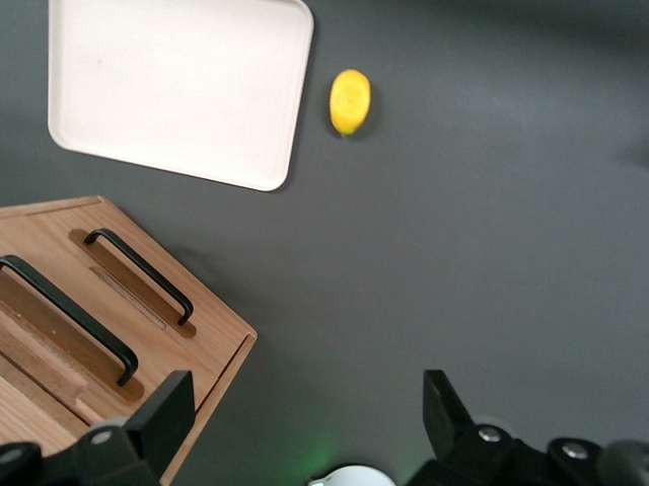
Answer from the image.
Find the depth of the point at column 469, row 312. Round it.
In this image, the depth of the point at column 469, row 312 is roughly 62 centimetres.
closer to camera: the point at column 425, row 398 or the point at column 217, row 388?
Measured from the camera, the closer of the point at column 425, row 398 and the point at column 217, row 388 is the point at column 425, row 398.
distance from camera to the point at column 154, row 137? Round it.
Looking through the camera, the point at column 154, row 137 is about 60 centimetres away.
